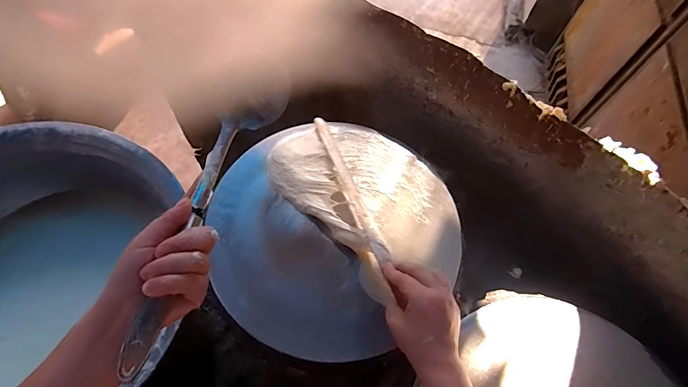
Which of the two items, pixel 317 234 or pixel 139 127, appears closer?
pixel 317 234

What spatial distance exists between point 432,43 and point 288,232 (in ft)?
1.251

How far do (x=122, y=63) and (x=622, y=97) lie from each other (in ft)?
6.674

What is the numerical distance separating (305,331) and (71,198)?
2.230 feet

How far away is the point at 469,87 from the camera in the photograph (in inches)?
25.49

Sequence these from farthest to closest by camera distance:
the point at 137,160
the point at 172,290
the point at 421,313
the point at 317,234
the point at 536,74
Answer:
the point at 536,74 → the point at 137,160 → the point at 317,234 → the point at 421,313 → the point at 172,290

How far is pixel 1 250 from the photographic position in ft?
2.584

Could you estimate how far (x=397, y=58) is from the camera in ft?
2.327

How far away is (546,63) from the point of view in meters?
2.154

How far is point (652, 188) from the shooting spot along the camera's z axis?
1.633 ft

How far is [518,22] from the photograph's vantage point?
233.1 centimetres

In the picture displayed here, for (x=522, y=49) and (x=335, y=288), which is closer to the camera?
(x=335, y=288)

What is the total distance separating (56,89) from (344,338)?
6.140ft

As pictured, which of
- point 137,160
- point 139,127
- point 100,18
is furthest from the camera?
point 139,127

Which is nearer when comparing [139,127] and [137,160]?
[137,160]

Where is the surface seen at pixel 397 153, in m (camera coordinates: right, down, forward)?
(0.091, -0.068, 0.650)

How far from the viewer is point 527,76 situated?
2208 millimetres

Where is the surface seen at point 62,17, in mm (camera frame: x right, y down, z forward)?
(-1164, -731, 1577)

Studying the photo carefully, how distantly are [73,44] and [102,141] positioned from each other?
1.278m

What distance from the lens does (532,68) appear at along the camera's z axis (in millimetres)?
2228

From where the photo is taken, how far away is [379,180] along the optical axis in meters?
0.620

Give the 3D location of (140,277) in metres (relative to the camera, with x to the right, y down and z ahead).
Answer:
(-0.171, 0.070, 0.320)

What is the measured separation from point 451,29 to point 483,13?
0.319m
